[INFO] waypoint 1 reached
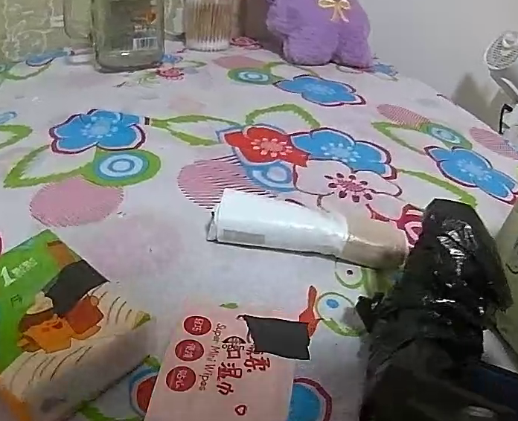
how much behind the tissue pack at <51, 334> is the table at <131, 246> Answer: 7.6 cm
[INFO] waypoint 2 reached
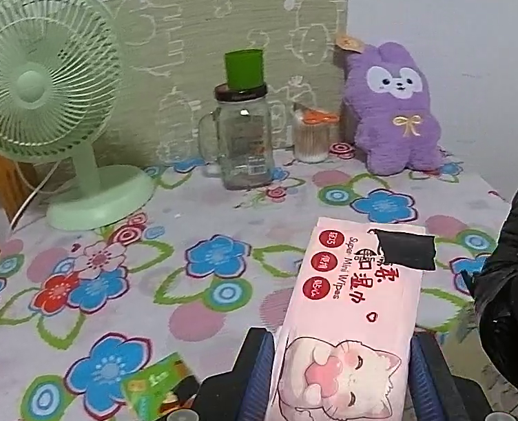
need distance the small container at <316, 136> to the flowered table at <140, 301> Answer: 37.2 cm
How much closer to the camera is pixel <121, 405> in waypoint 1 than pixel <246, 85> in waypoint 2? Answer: 40.3 cm
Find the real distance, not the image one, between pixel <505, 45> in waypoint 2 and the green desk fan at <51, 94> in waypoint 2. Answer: 77.0 cm
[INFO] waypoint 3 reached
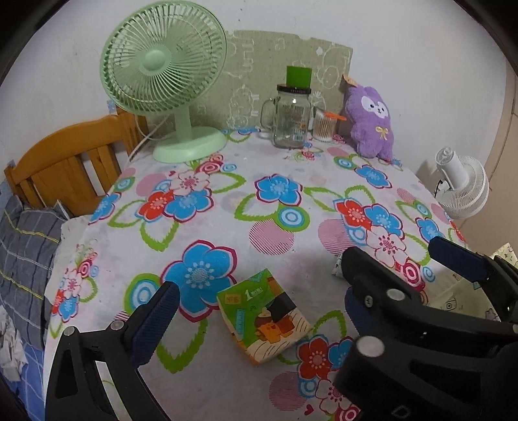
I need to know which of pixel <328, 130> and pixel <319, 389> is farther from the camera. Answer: Pixel <328, 130>
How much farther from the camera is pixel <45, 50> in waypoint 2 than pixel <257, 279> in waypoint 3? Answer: 22.5 cm
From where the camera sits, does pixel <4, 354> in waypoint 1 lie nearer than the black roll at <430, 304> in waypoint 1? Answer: Yep
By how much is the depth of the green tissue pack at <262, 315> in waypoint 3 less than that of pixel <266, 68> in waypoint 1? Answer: 34.2 cm
